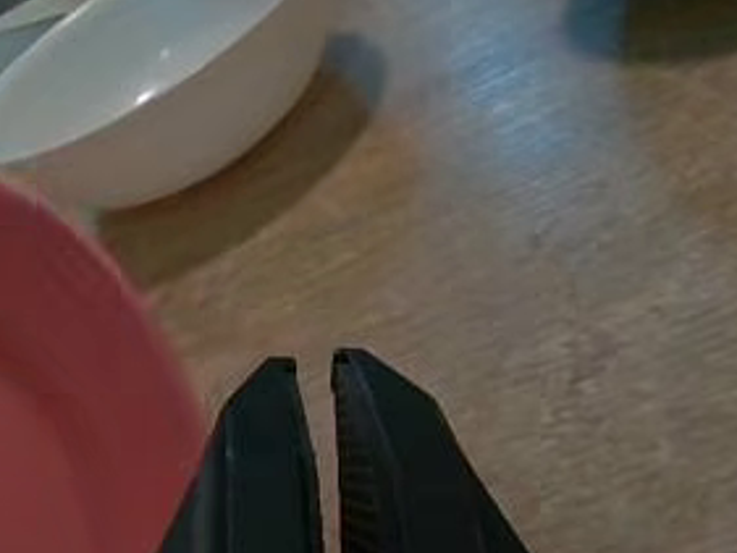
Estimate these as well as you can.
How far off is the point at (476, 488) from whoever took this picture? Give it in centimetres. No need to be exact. Looking through the camera, the point at (476, 488) is about 9 cm away.
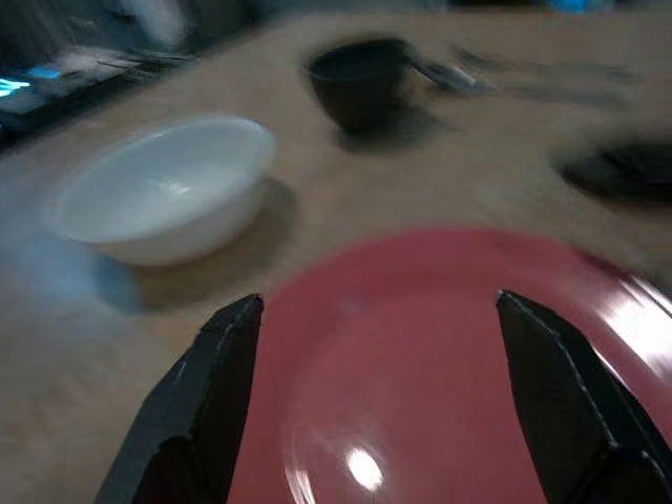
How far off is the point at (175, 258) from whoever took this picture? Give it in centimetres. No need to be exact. Looking through the camera, the point at (175, 258) is about 28 cm away.
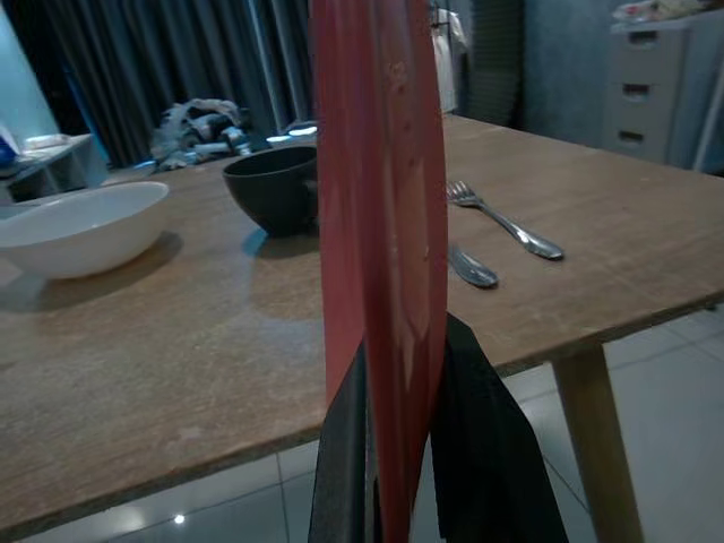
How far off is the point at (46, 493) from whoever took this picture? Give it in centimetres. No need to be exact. Looking through the camera, the point at (46, 493) is about 20 cm away.
